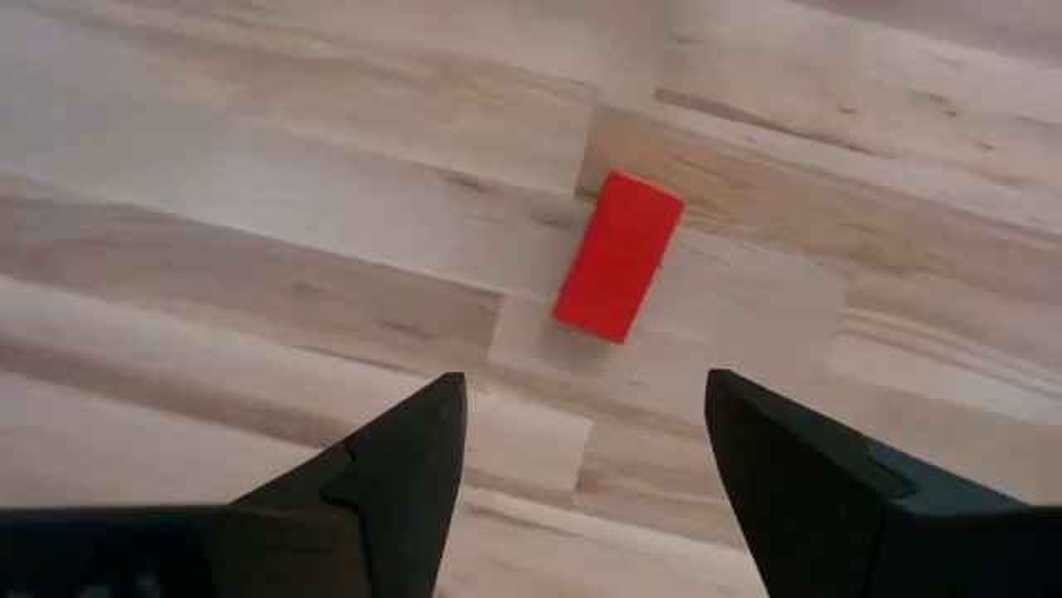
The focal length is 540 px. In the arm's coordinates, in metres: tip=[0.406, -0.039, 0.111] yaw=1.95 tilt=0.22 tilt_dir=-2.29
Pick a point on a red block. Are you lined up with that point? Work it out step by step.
Red block: at (618, 254)
Spot straight below the gripper: (594, 305)
Gap right in the picture ≈ 0.008 m
Gap up in the picture ≈ 0.020 m
Picture right, in the arm's axes = (cos(yaw), sin(yaw)) = (cos(1.95), sin(1.95)) = (-0.370, 0.929)
Picture up, in the arm's axes = (-sin(yaw), cos(yaw)) = (-0.929, -0.370)
Move = gap right · picture right + gap up · picture up = 0.008 · (-0.370, 0.929) + 0.020 · (-0.929, -0.370) = (-0.022, 0.000) m
Target = tip + move = (0.406, -0.039) + (-0.022, 0.000) = (0.384, -0.039) m
Distance to move = √((-0.022)² + 0.000²) = 0.022 m
Lined up (within 0.02 m)? 0.022 ≥ 0.02, so no
